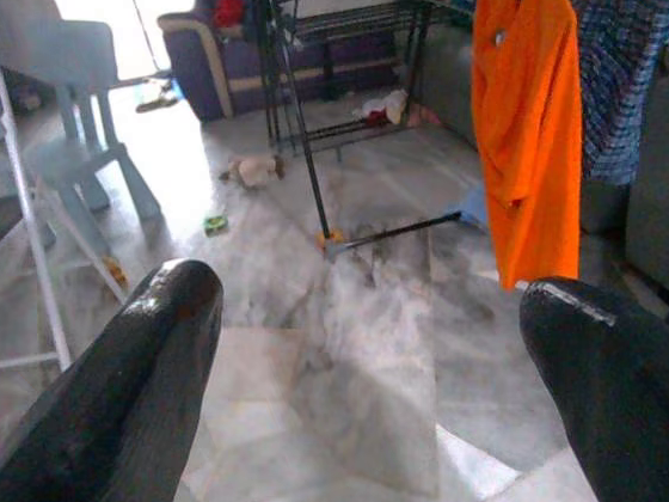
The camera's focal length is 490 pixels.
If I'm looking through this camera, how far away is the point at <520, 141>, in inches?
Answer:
about 29.0 inches
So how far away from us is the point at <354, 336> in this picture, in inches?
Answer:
about 41.3 inches
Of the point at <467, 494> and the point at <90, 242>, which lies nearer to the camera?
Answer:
the point at <467, 494>
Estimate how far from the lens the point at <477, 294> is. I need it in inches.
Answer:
about 43.7 inches
